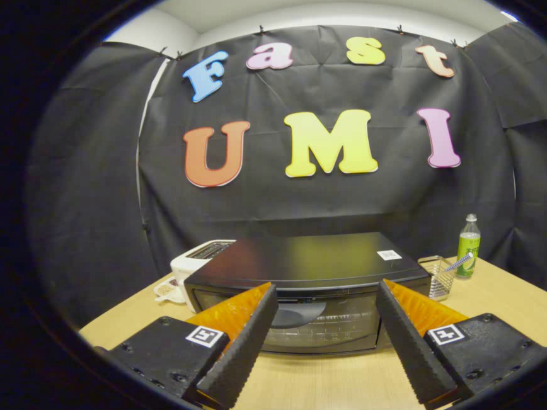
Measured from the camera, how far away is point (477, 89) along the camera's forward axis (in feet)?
1.499

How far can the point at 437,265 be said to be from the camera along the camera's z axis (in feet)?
1.195

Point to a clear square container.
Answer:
(438, 276)

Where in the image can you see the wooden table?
(334, 378)

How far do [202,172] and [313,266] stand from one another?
2.280 feet

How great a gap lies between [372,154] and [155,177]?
930mm

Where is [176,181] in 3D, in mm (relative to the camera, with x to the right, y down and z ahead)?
(-436, -118, 831)

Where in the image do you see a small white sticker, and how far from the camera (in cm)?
[388,255], 25.2 cm

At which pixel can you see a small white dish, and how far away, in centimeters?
(167, 290), 50.3 centimeters

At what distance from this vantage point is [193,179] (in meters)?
0.818

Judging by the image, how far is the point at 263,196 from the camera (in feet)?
2.464

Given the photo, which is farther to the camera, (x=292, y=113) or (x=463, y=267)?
(x=292, y=113)

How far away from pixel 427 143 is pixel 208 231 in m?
0.934

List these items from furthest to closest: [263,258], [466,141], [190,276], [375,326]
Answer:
[466,141] → [263,258] → [190,276] → [375,326]

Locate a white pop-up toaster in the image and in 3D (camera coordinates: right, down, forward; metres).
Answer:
(196,261), at (-0.172, 0.133, 0.405)

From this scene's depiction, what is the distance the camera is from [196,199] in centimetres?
80.7

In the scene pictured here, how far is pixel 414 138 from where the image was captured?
0.608 metres

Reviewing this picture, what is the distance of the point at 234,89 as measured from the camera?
2.695 feet

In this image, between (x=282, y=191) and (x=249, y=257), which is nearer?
(x=249, y=257)

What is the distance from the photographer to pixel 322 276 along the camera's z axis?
228mm

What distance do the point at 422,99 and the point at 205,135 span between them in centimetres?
96.3

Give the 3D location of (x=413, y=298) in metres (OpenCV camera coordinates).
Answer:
(0.078, 0.065, 0.089)

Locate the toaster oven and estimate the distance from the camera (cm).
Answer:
(306, 276), 23.5 cm
